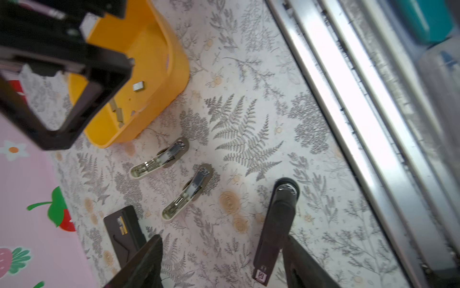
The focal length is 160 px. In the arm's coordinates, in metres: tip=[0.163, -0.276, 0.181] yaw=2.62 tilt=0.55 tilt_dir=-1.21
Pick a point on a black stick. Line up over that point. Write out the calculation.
Black stick: at (278, 216)
Going straight down, the gripper lands at: (269, 172)
Offset right in the image ~ 0.021 m
Offset up in the image ~ -0.035 m
Image right, in the arm's axes = (cos(yaw), sin(yaw)) = (cos(2.62), sin(2.62)) = (-0.867, 0.498)
Image up, in the arm's axes = (-sin(yaw), cos(yaw)) = (-0.498, -0.867)
Move = offset right * image right + offset up * image up = 0.021 * (-0.867, 0.498) + (-0.035) * (-0.498, -0.867) = (-0.001, 0.041) m
Target = tip + move = (0.163, -0.276) + (-0.001, 0.041) = (0.162, -0.235) m
Distance to move = sqrt((-0.001)**2 + 0.041**2) = 0.041 m
Already lined up (within 0.02 m)? 0.041 >= 0.02, so no
